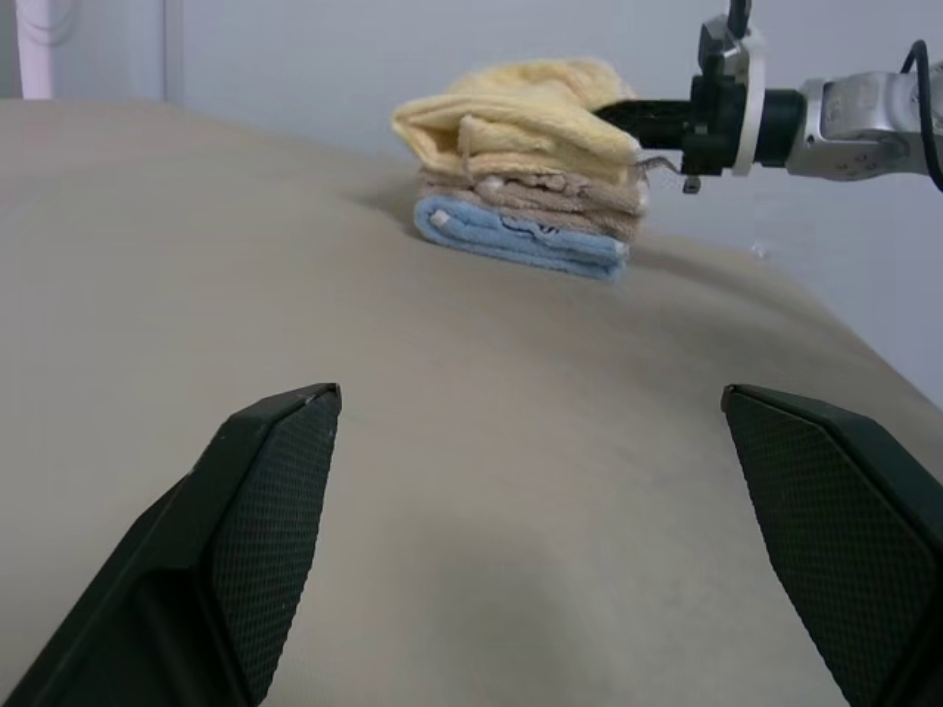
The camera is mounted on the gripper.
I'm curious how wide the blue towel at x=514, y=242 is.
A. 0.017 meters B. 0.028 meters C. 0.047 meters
B.
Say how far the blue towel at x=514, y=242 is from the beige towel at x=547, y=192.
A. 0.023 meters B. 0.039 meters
B.
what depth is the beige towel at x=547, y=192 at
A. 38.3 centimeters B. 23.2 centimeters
A.
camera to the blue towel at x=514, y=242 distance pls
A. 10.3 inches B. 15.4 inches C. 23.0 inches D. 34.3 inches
B.
